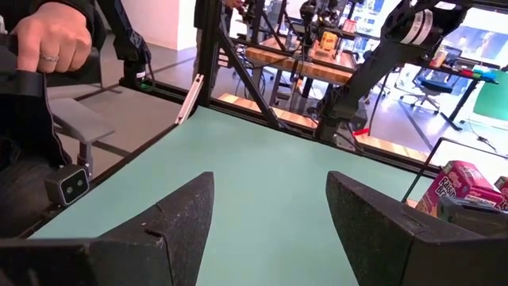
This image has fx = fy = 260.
Given the gripper's current pointing direction, how far ahead of the fingertips is the pink cereal box seen at (461, 183)?
21.6 centimetres from the fingertips.
What lateral offset do the fingertips have to make up to be aligned with the pink cereal box seen at (461, 183)?
Something like 27.9 centimetres to the right.
